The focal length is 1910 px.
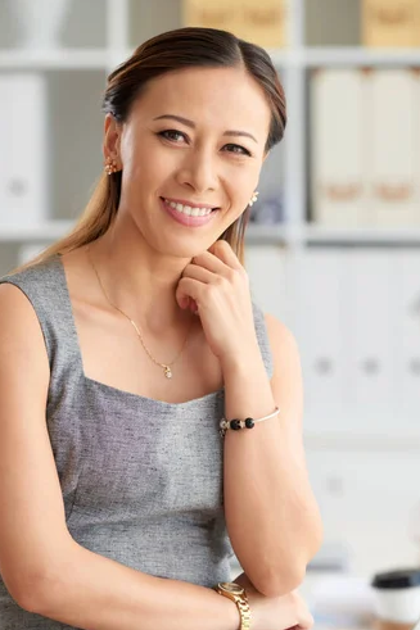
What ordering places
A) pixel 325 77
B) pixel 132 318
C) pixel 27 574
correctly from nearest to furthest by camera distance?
pixel 27 574, pixel 132 318, pixel 325 77

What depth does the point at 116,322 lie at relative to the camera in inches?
89.2

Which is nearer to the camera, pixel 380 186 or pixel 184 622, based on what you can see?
pixel 184 622

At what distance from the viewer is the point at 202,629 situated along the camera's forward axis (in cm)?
205

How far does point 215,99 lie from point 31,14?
3.70 meters

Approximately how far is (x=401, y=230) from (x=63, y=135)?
47.3 inches

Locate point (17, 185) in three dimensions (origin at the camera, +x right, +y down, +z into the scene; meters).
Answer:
(-0.57, -0.38, 5.67)

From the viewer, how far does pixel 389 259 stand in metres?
5.48

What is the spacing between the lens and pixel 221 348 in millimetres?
2279

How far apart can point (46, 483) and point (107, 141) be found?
1.93ft

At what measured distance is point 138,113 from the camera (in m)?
2.27

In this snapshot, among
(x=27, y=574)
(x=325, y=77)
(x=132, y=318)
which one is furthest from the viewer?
(x=325, y=77)

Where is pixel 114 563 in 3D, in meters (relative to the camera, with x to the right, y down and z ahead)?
(-0.10, 0.26, 2.01)

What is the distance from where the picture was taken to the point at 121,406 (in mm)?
2120

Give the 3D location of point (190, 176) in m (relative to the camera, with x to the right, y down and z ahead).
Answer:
(-0.02, -0.16, 2.23)

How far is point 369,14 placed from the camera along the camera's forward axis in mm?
5453

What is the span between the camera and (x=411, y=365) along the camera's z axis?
18.1 ft

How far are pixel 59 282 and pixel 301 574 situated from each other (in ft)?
1.44

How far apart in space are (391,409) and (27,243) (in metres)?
1.32

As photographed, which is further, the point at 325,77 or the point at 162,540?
the point at 325,77

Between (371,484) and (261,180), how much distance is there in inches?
40.7

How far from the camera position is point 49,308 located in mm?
2117

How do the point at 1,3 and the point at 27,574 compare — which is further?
the point at 1,3
